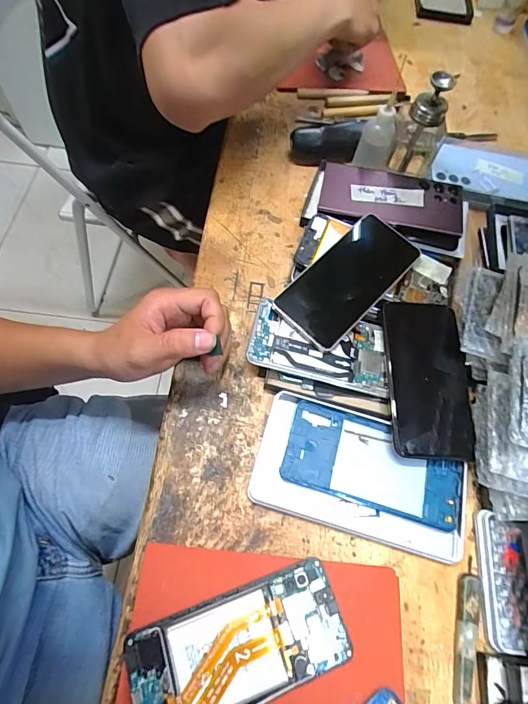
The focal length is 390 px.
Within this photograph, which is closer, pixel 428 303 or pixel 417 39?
pixel 428 303

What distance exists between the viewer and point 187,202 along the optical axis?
641 mm

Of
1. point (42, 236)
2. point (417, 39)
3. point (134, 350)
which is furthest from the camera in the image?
point (42, 236)

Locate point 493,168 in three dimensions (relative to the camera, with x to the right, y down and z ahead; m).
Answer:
(0.287, -0.229, 0.488)

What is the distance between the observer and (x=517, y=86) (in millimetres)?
578

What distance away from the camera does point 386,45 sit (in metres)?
0.556

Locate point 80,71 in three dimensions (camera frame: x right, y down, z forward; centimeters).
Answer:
(-24.9, -38.0, 53.1)

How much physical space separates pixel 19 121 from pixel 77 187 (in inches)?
5.78

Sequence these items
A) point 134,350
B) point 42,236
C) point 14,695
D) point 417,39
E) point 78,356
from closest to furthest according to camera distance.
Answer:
point 134,350 → point 78,356 → point 14,695 → point 417,39 → point 42,236

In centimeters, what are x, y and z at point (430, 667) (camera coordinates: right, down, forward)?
(12.6, 23.9, 29.5)

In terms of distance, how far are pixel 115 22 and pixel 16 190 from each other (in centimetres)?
85.5

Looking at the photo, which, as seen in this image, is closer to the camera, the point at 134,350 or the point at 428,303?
the point at 134,350

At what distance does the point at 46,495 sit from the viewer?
40.5cm

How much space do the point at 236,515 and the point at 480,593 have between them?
8.06 inches

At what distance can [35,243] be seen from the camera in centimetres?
114.0

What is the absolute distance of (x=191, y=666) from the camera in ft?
0.895

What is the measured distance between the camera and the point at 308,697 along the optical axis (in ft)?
0.909

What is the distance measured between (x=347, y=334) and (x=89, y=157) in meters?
0.539

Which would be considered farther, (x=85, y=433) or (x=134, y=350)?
(x=85, y=433)

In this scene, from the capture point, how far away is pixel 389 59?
1.818ft

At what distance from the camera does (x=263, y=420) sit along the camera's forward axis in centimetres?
36.5

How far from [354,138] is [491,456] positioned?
38.9 centimetres

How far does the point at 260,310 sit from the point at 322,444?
14.0cm
